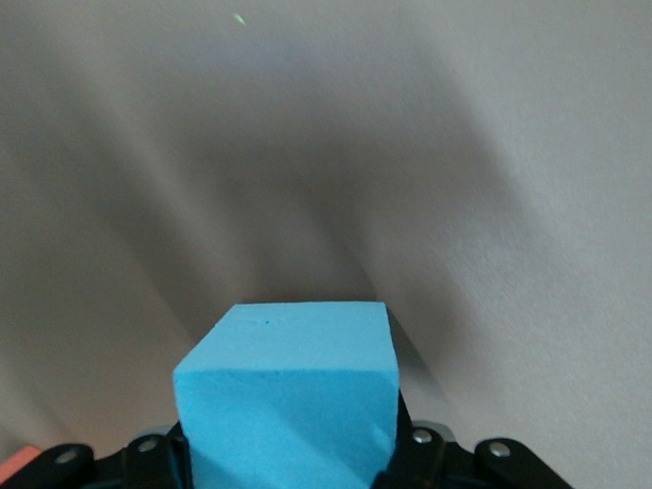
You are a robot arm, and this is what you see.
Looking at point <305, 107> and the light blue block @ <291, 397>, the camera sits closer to the light blue block @ <291, 397>.
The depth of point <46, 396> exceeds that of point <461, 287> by 0.048m.
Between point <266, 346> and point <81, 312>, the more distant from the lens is point <81, 312>.
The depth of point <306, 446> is 0.107m.
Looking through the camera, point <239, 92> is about 0.161m away.
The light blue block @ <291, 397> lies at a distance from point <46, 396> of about 0.170m.
